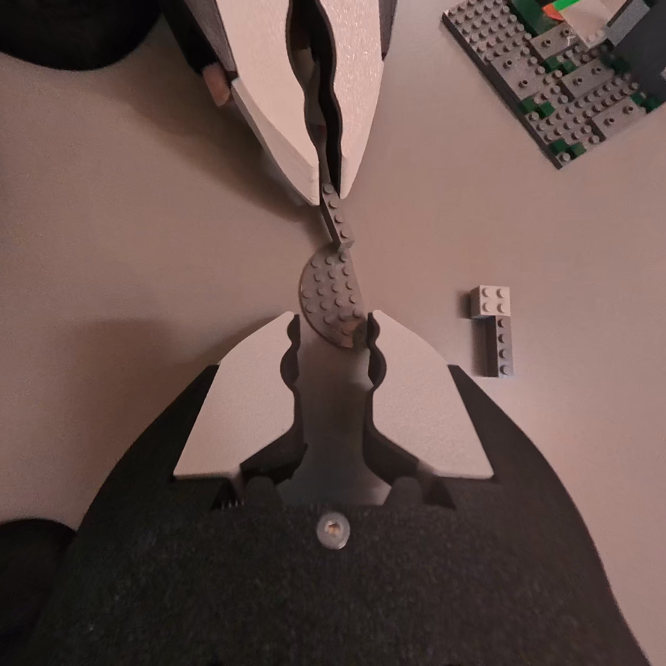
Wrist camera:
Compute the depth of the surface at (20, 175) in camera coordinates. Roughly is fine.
Roughly 6 in.
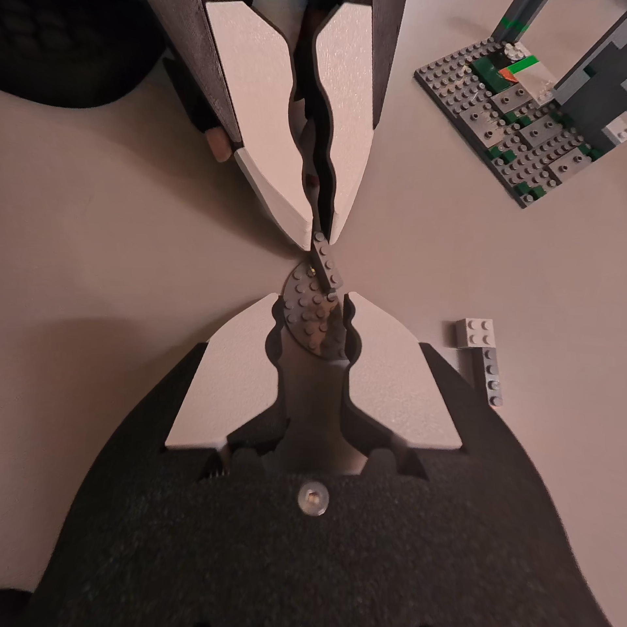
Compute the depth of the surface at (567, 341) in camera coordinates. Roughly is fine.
Roughly 7 in.
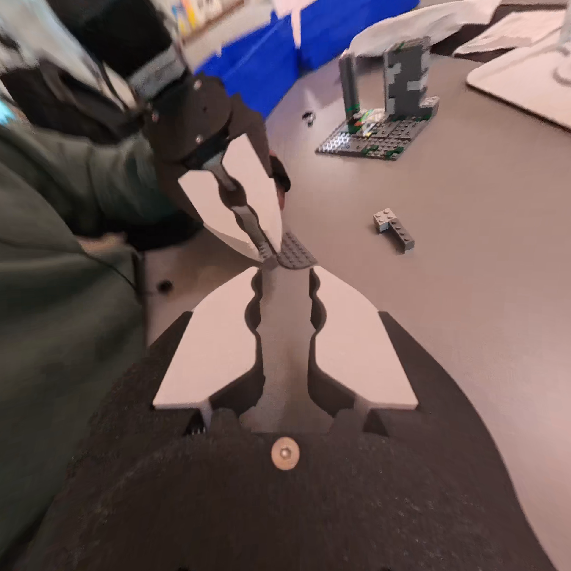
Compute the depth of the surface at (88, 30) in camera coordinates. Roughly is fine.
Roughly 5 in.
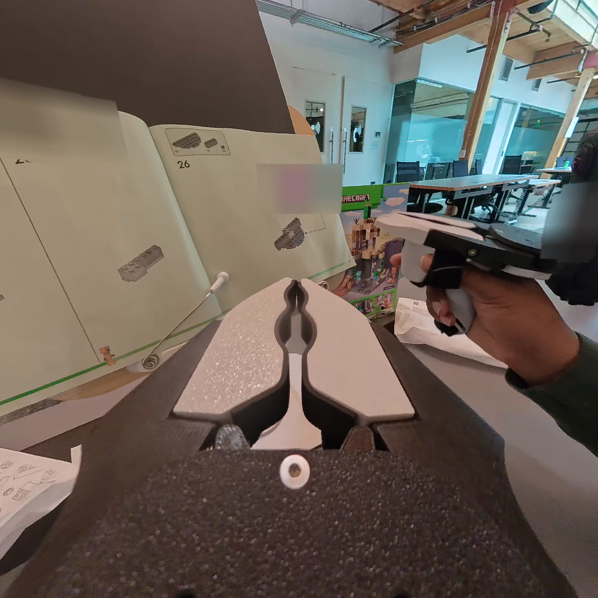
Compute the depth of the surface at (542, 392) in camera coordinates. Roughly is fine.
Roughly 9 in.
